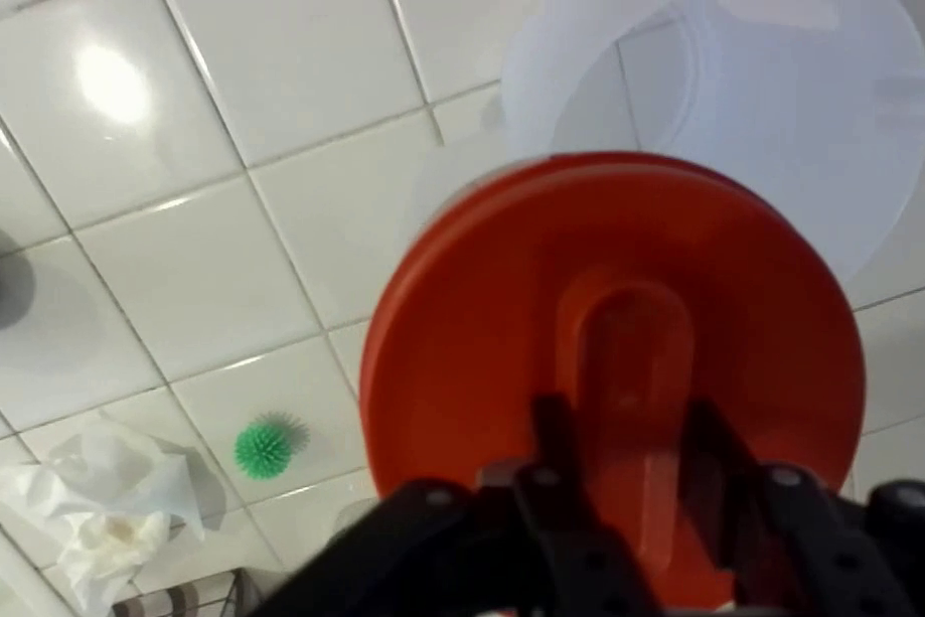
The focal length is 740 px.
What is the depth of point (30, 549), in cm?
54.4
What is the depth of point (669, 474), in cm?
16.3
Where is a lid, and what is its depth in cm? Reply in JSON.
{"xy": [613, 284], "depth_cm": 15.4}
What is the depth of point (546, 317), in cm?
16.2
